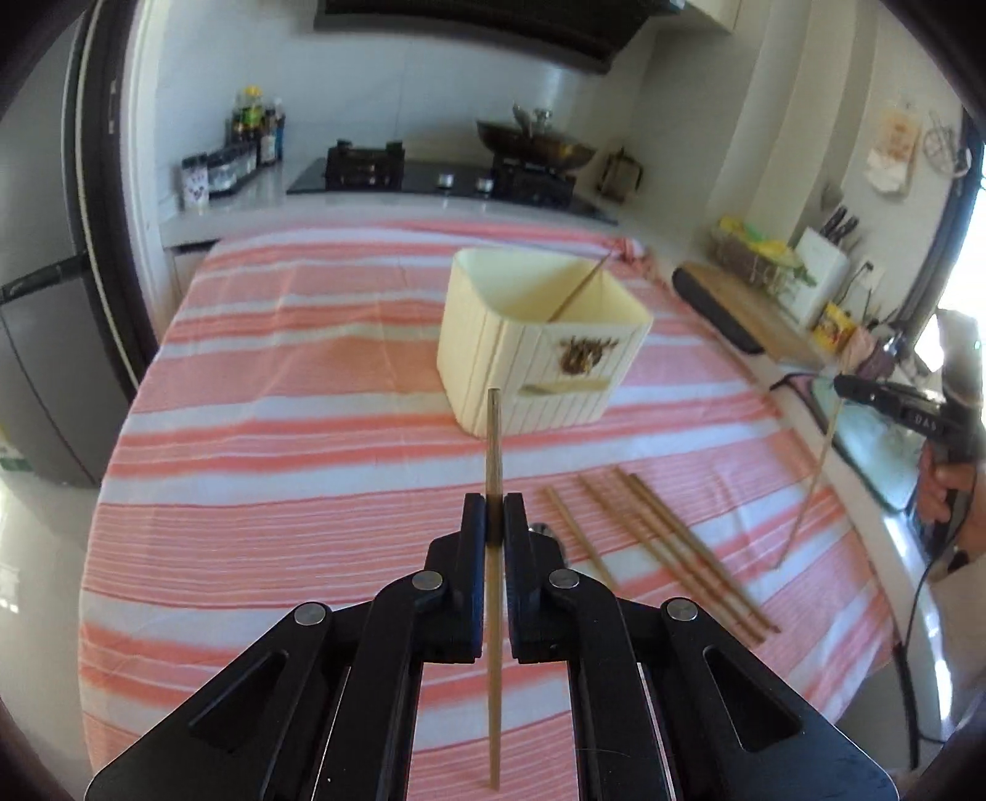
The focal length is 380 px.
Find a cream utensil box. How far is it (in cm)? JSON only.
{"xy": [543, 344], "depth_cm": 27.9}
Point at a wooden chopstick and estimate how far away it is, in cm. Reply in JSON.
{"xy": [493, 443], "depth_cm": 14.6}
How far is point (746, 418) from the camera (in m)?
0.462
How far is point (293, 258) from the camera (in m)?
0.503
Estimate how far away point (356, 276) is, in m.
0.495
